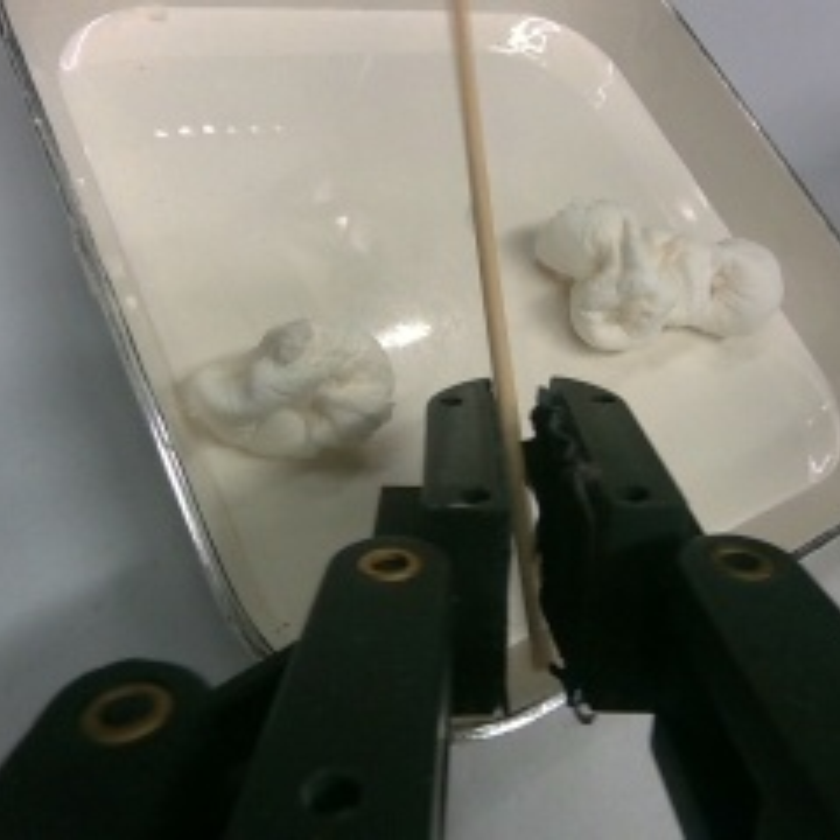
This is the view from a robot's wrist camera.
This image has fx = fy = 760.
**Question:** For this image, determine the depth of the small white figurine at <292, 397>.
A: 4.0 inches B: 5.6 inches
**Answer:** A: 4.0 inches

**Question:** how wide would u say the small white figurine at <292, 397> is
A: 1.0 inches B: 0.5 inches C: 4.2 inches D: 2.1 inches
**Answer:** A: 1.0 inches

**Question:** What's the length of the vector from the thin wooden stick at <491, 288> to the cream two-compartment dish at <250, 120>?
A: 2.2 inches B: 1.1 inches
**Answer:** A: 2.2 inches

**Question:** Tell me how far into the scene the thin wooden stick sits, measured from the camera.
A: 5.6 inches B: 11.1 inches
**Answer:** A: 5.6 inches

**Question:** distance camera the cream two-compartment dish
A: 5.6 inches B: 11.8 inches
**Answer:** A: 5.6 inches

